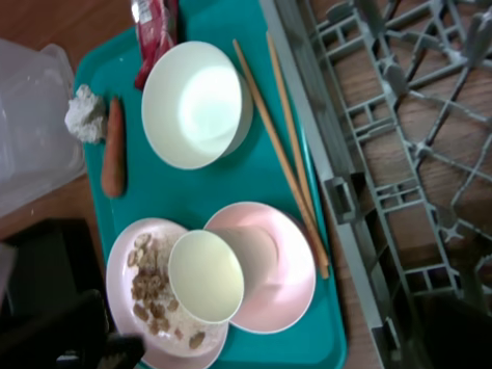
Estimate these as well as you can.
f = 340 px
> To measure how far the carrot is from the gripper, holding the tape's zero end at the carrot, which way would the tape run as seen from the camera, left or right?
[a] left
[b] right
b
> If a perception system reported the carrot's side relative to the gripper in the camera view with left and right swapped by a bug, which side would it report, left or right?
[a] right
[b] left
a
